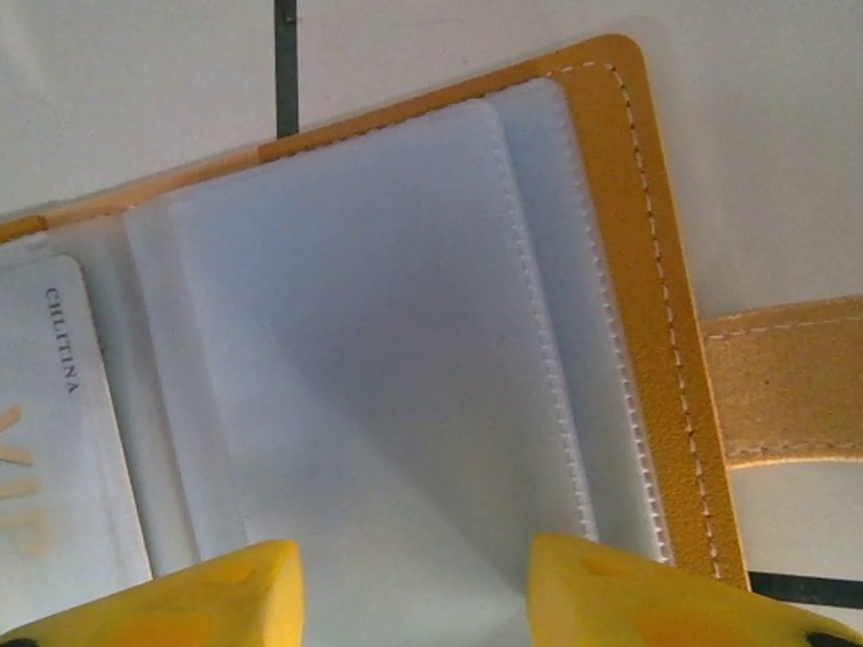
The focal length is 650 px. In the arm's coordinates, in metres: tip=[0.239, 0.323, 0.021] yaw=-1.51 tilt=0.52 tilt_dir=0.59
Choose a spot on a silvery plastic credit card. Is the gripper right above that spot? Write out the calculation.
Silvery plastic credit card: at (7, 524)
Where the gripper would land: (418, 568)
Gap right in the image ≈ -0.076 m
Gap up in the image ≈ 0.002 m
Image right, in the arm's axes = (cos(yaw), sin(yaw)) = (cos(-1.51), sin(-1.51)) = (0.061, -0.998)
Image up, in the arm's axes = (-sin(yaw), cos(yaw)) = (0.998, 0.061)
Move = gap right × image right + gap up × image up = -0.076 × (0.061, -0.998) + 0.002 × (0.998, 0.061) = (-0.003, 0.076) m
New position = tip + move = (0.239, 0.323) + (-0.003, 0.076) = (0.236, 0.399) m
Length of the move = √((-0.003)² + 0.076²) = 0.076 m
Lined up (within 0.02 m)? 0.076 ≥ 0.02, so no
